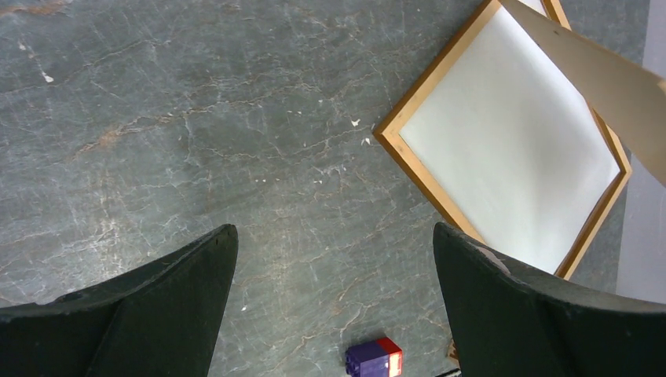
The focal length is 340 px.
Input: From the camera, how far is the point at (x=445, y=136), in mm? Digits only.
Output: 431
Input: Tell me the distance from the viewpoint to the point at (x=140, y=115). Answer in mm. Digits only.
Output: 284
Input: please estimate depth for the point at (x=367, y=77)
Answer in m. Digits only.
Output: 0.372
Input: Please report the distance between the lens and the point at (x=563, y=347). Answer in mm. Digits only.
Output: 64
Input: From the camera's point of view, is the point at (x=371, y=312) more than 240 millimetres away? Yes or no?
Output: Yes.
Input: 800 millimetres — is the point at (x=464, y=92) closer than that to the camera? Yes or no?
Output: Yes.
